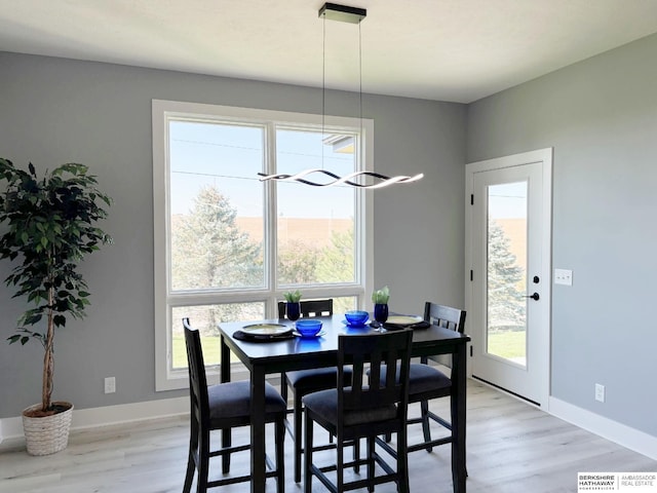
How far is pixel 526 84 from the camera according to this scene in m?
4.11

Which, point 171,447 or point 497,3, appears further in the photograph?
point 171,447

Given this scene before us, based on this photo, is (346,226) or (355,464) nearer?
(355,464)

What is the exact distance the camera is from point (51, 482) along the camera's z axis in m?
2.84

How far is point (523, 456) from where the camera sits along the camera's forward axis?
3145 mm

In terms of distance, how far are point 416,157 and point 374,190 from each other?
58cm

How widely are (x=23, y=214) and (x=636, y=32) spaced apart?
13.2ft

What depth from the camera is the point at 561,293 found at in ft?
12.4

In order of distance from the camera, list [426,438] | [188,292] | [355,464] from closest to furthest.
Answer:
[355,464] < [426,438] < [188,292]

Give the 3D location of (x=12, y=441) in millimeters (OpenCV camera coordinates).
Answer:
(-2175, 1340, 3352)

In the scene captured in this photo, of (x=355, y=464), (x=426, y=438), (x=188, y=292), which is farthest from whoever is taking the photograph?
(x=188, y=292)

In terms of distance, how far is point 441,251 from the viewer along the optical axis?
473cm

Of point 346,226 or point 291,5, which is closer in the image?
point 291,5

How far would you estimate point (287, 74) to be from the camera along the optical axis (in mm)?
3893

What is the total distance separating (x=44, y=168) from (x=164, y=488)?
7.65ft

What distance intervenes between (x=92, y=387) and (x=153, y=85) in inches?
91.4

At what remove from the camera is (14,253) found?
306 cm

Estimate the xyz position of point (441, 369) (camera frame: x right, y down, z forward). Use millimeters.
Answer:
(1111, 1201, 4762)

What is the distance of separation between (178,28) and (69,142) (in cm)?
124

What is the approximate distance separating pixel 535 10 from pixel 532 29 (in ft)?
0.88

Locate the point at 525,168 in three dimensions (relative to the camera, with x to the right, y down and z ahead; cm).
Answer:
(166, -65, 410)

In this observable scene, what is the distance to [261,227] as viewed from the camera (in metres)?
4.16

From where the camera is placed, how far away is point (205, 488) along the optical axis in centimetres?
234
